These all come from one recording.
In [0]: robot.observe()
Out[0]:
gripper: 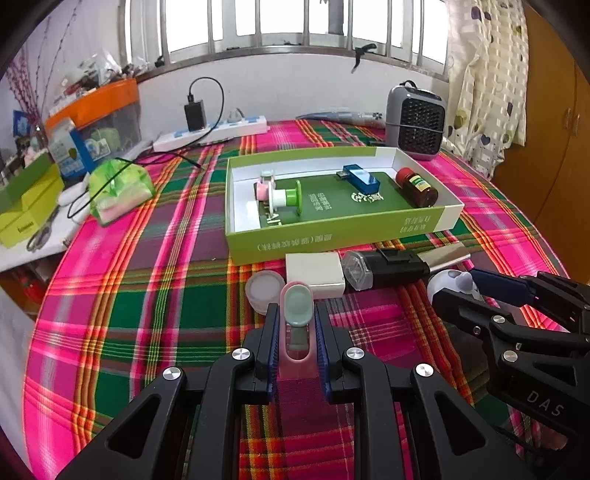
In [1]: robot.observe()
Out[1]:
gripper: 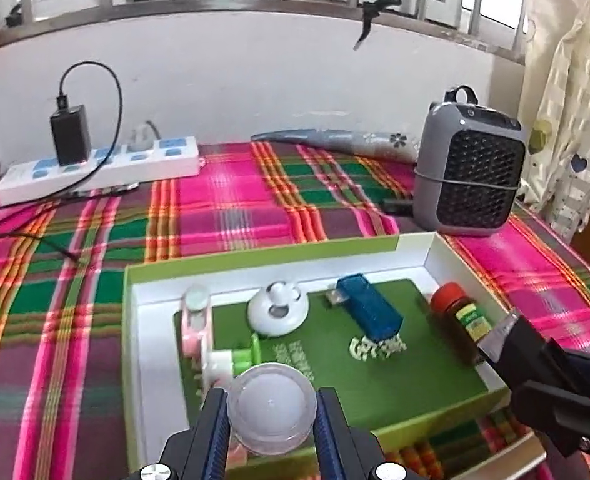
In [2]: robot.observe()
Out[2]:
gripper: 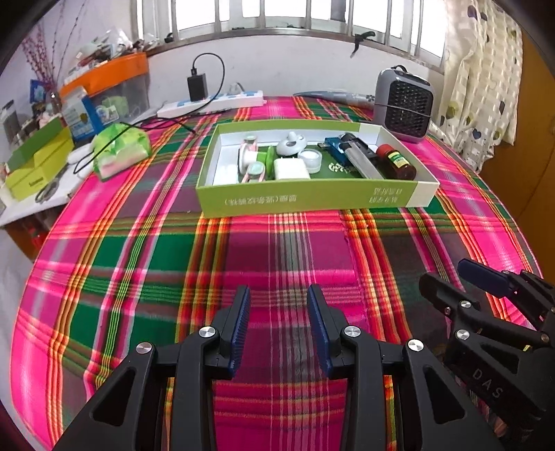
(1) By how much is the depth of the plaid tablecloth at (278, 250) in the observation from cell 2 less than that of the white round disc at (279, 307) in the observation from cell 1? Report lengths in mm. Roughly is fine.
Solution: 71 mm
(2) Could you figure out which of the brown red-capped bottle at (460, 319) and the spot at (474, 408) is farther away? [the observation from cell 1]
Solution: the brown red-capped bottle at (460, 319)
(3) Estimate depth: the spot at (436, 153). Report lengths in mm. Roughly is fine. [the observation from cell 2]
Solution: 307 mm
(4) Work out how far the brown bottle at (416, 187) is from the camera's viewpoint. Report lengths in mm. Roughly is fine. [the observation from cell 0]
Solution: 225 mm
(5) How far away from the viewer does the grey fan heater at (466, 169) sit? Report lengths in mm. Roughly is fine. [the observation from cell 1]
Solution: 328 mm
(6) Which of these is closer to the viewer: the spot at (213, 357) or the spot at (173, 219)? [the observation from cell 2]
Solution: the spot at (213, 357)
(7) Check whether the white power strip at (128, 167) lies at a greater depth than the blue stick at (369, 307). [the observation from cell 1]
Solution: yes
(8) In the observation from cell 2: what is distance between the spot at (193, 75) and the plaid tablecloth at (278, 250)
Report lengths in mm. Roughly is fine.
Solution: 463 mm
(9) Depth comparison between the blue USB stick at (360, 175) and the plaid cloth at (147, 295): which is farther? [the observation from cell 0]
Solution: the blue USB stick
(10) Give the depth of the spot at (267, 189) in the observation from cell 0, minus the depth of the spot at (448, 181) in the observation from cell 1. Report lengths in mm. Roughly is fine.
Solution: -103 mm
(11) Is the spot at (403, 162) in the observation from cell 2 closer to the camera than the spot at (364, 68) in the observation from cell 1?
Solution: yes
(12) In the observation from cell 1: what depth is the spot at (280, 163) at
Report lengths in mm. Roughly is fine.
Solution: 485 mm
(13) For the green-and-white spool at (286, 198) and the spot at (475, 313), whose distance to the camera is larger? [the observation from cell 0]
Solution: the green-and-white spool at (286, 198)
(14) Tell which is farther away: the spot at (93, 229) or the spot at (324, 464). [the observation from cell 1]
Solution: the spot at (93, 229)
